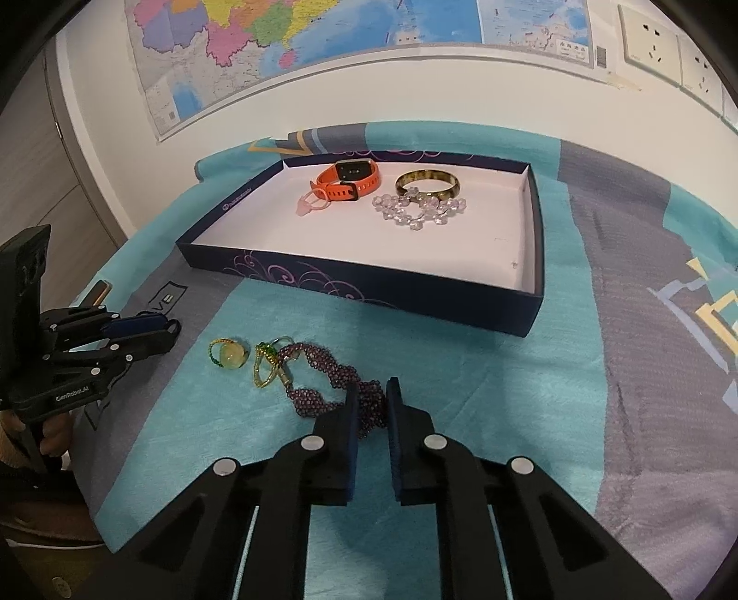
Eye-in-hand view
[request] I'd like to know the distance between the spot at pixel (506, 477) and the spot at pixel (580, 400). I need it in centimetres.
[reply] 7.8 centimetres
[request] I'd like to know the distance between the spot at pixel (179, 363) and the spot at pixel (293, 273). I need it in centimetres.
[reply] 10.5 centimetres
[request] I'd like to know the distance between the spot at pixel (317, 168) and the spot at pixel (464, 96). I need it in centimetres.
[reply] 20.8 centimetres
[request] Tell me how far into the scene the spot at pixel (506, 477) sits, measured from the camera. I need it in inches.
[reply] 2.4 inches
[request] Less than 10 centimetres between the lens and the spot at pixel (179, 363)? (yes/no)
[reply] no
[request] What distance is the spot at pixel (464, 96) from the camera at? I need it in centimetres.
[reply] 25.2 centimetres
